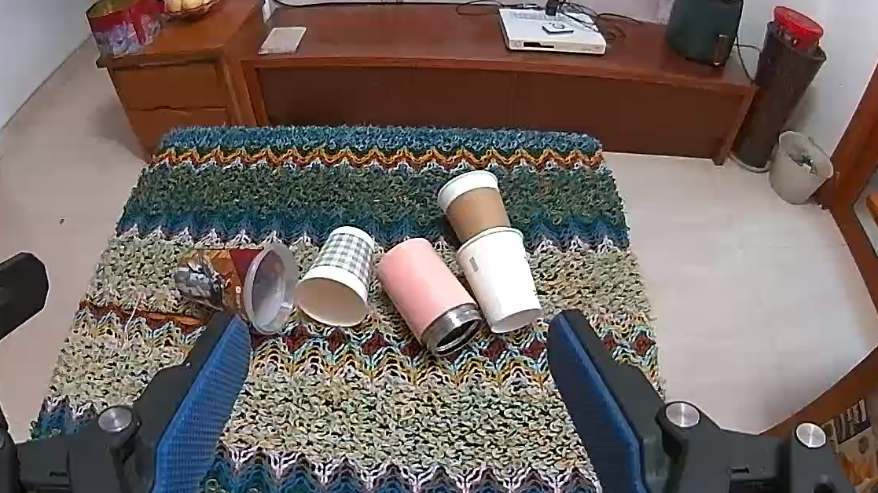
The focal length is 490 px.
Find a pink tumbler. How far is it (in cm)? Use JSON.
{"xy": [427, 292], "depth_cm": 43.0}
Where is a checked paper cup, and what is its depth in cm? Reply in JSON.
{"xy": [339, 275], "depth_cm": 42.9}
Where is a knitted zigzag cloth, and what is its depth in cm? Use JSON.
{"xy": [361, 420], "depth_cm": 39.8}
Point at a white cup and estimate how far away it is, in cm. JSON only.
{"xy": [500, 279], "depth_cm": 43.6}
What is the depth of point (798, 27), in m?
1.121
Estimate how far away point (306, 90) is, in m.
1.507
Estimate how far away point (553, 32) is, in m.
1.399
